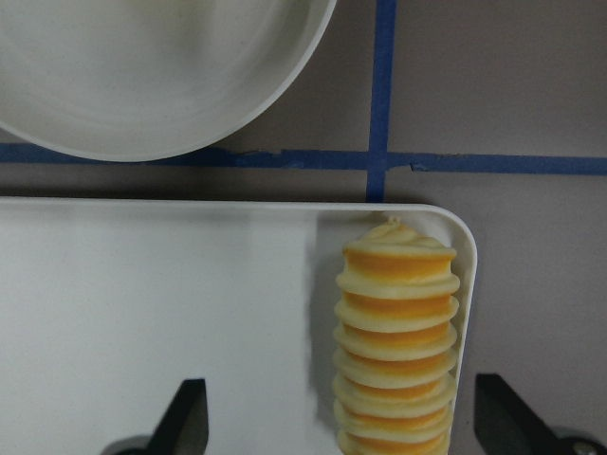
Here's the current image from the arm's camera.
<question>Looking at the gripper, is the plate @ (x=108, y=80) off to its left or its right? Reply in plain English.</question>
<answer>Left for the plate @ (x=108, y=80).</answer>
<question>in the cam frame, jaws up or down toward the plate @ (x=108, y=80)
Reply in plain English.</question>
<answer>Up in the wrist-cam view.</answer>
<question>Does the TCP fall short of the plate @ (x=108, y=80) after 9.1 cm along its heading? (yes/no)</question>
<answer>No</answer>
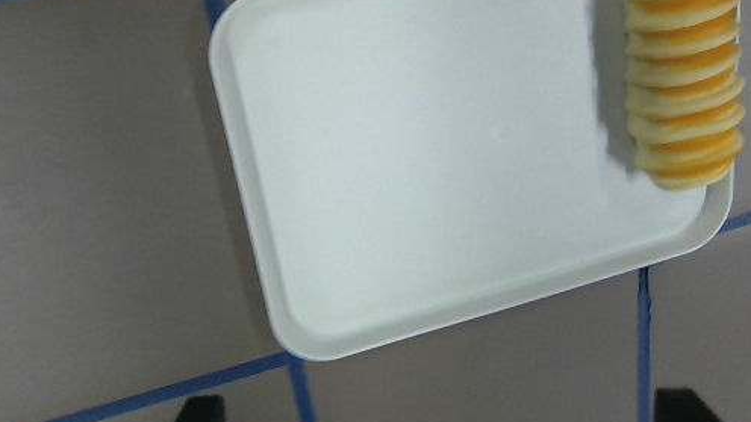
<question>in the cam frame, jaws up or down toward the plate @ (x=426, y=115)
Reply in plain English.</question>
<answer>Up in the wrist-cam view.</answer>
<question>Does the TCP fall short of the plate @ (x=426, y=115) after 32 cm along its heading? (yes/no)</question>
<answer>No</answer>
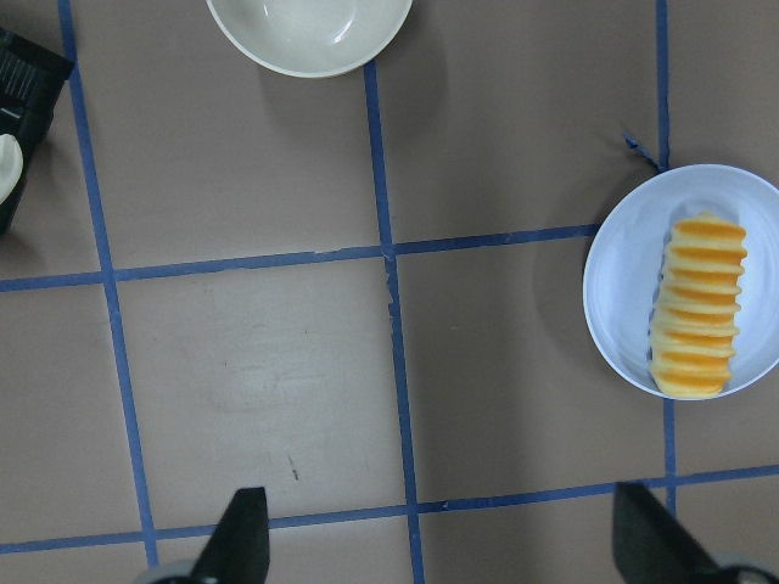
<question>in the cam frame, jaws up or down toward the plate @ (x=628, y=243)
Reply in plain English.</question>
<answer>Up in the wrist-cam view.</answer>
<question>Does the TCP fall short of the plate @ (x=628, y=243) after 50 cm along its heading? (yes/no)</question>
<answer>No</answer>
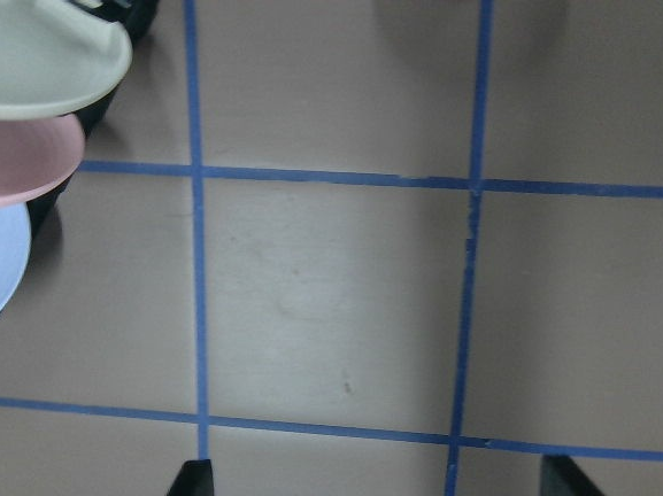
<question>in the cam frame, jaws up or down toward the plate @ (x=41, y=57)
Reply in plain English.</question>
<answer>Up in the wrist-cam view.</answer>
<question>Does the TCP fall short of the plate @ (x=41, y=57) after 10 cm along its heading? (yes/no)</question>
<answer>Yes</answer>
